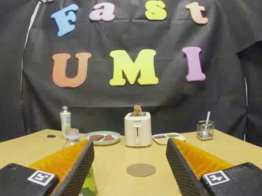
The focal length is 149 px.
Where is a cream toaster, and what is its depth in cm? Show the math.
Pixel: (138, 129)
Edges: (124, 129), (151, 129)
Size in the image = 151 - 124 = 27 px
Real size: about 11.8 cm
Depth = focal length * real size / size in the image = 149 * 11.8 / 27 = 65.1 cm
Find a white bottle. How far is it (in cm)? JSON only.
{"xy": [65, 120], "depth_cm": 71.0}
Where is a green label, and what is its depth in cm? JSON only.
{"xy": [88, 186], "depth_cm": 21.8}
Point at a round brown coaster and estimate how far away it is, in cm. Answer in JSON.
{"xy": [141, 169], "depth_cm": 39.5}
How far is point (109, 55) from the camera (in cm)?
104.7
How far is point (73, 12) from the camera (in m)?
1.098
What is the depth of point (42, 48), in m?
1.014
